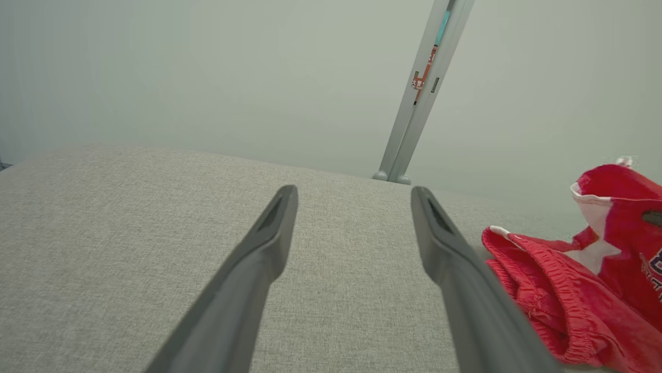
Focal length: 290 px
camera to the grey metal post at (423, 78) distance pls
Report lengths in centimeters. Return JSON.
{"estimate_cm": 62.8}
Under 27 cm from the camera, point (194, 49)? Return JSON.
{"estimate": false}
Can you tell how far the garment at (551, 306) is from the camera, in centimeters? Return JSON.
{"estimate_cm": 22.7}
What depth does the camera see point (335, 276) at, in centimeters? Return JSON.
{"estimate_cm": 24.6}
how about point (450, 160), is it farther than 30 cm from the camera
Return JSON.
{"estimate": true}
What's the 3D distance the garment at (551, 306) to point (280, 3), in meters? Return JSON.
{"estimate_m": 0.632}
